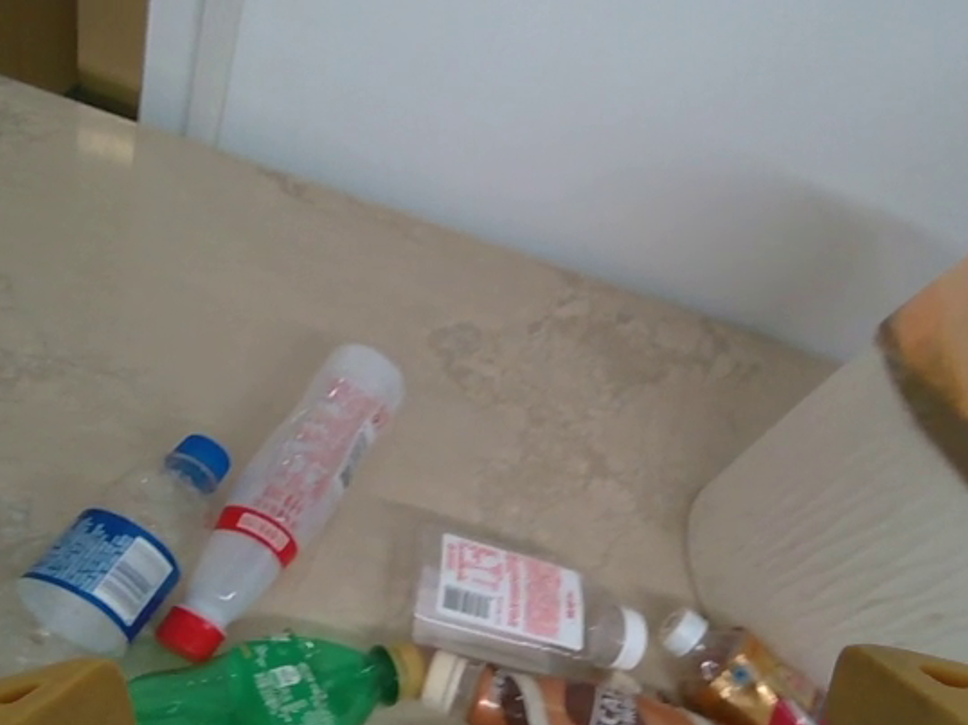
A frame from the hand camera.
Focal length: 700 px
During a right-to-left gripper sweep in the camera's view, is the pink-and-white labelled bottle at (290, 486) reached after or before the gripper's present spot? after
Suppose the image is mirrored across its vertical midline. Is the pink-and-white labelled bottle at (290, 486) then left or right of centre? right
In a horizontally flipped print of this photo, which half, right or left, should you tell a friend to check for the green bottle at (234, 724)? right
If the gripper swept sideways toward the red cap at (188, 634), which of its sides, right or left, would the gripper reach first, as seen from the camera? right
